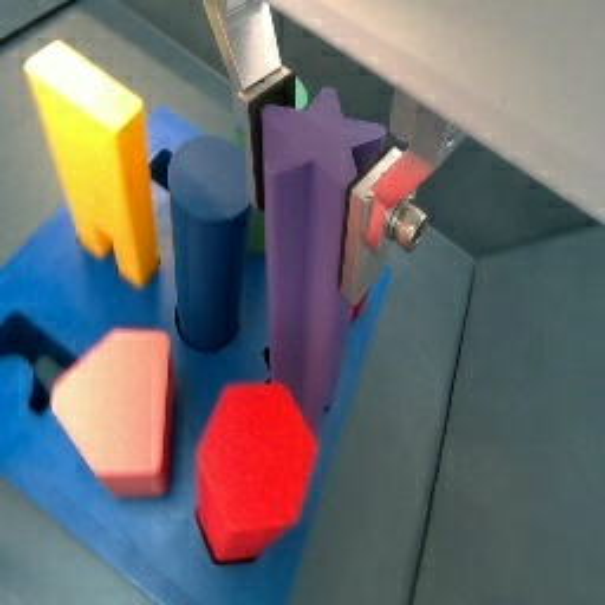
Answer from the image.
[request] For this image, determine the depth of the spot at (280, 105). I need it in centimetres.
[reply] 14
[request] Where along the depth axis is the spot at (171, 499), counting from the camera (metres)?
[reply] 0.20
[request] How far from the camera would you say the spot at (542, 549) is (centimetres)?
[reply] 23
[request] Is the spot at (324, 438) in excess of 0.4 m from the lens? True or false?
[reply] false
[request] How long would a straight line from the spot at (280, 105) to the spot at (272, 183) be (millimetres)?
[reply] 32
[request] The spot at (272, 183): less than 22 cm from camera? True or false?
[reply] true
